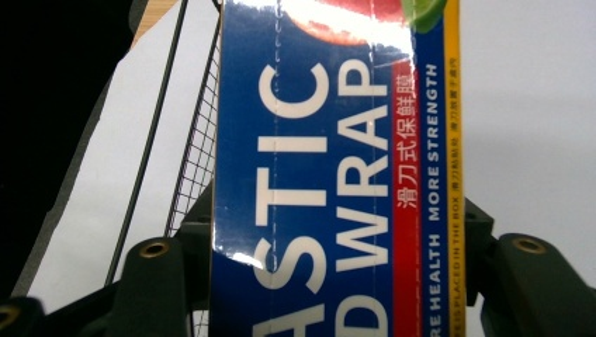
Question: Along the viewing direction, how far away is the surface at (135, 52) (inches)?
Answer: 15.3 in

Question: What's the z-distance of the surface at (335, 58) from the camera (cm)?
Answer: 6.0 cm

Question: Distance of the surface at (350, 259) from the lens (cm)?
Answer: 6.1 cm

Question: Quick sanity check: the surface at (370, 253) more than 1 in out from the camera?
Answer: Yes

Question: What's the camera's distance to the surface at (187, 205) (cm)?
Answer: 30.3 cm

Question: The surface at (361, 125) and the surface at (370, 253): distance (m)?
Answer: 0.026 m

